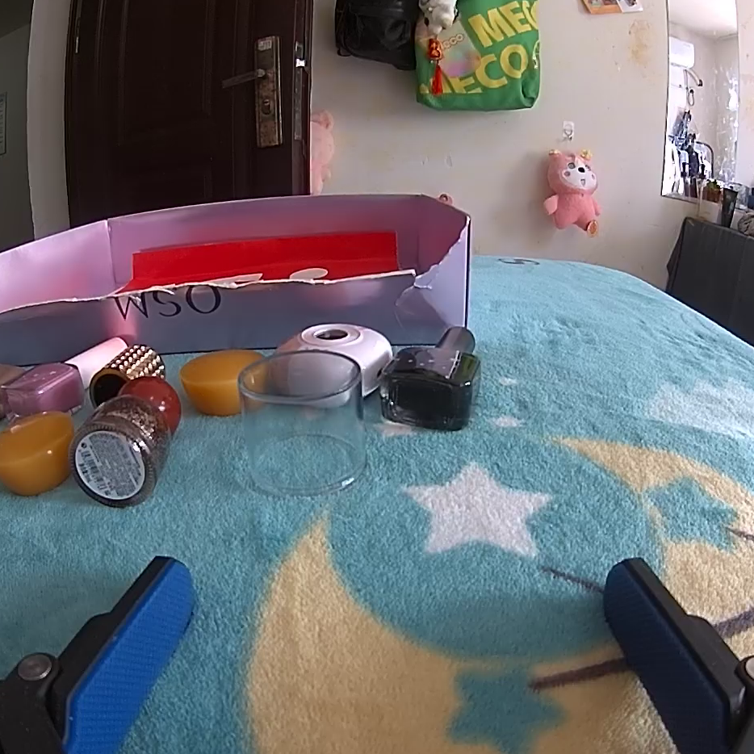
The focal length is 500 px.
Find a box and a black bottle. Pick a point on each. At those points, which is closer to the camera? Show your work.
Box: at (63, 308), depth ≈ 21.2 cm
Black bottle: at (426, 389), depth ≈ 17.4 cm
Comparison: 17.4 < 21.2
Answer: black bottle
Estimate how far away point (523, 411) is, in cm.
19.4
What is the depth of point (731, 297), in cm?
105.7
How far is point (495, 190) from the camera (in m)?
1.245
